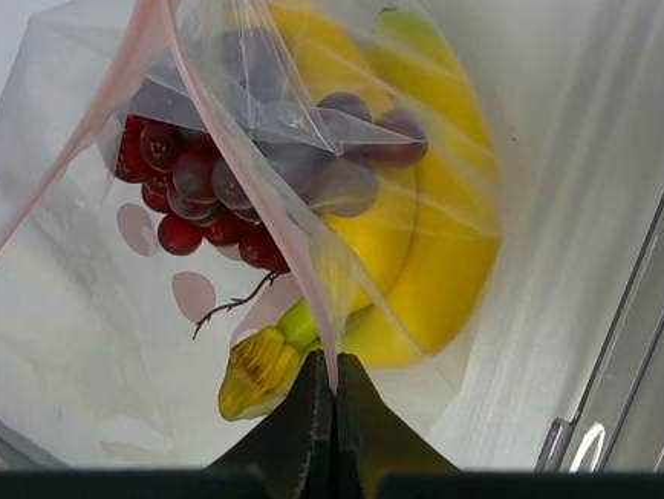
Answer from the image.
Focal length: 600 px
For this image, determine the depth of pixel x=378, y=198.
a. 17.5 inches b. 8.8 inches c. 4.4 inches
b
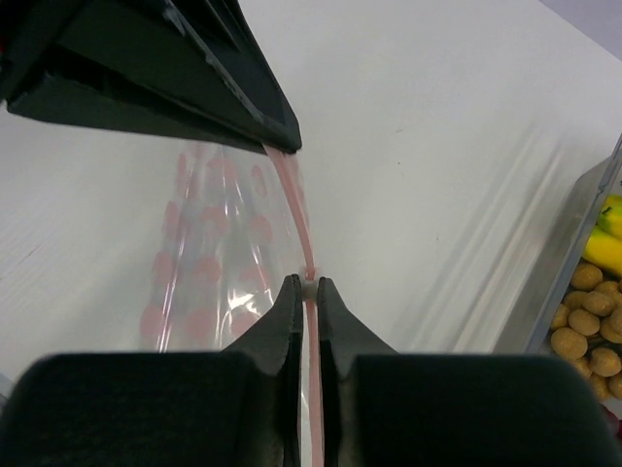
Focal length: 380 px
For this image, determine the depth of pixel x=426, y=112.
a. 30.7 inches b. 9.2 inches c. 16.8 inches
c
